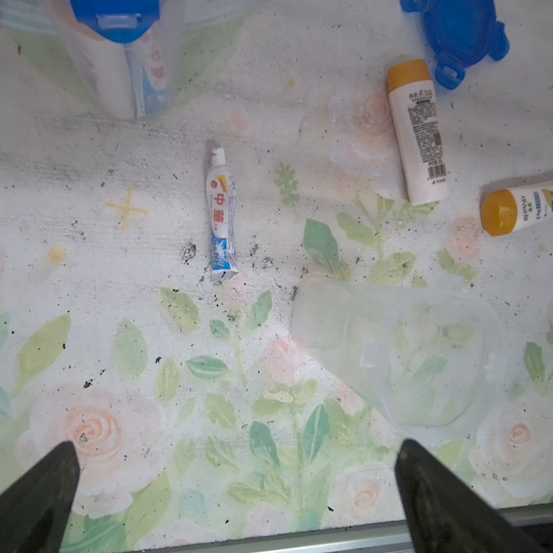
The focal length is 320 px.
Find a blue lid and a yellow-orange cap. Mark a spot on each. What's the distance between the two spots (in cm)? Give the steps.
Blue lid: at (122, 20), depth ≈ 13.4 cm
Yellow-orange cap: at (412, 70), depth ≈ 29.0 cm
Gap in the image plane ≈ 21.8 cm
Depth gap = 29.0 - 13.4 = 15.6 cm
Distance = √(gap in the image plane² + depth gap²) = √(21.8² + 15.6²) = 26.8 cm
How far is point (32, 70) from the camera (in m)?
0.244
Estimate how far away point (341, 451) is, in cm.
31.7
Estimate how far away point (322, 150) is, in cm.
29.9
